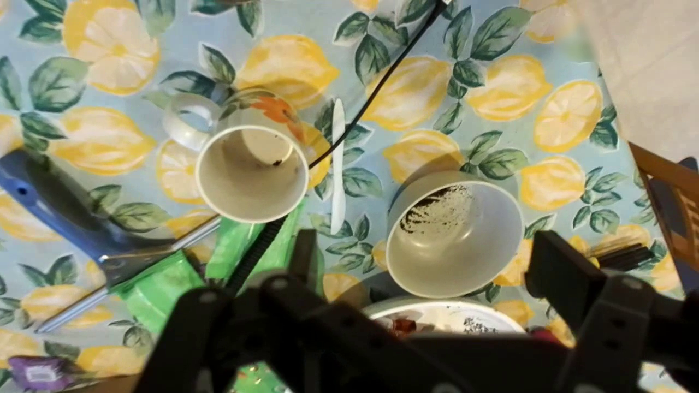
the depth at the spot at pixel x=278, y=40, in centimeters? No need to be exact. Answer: 35
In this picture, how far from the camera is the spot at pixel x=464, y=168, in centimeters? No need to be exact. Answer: 44
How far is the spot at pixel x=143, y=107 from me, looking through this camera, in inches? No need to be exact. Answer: 14
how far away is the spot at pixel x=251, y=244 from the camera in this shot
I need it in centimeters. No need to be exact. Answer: 41
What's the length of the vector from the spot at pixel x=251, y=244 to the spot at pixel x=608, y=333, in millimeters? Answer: 358
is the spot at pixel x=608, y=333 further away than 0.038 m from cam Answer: yes
